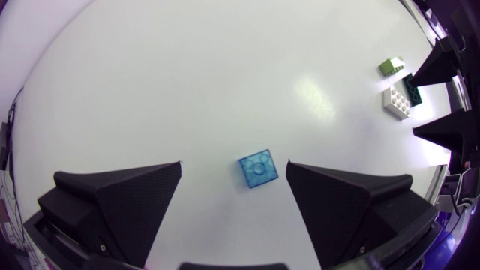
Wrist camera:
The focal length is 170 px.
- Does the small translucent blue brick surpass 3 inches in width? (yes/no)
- No
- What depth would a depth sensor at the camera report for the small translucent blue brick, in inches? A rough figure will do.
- It's roughly 6 inches from the lens.
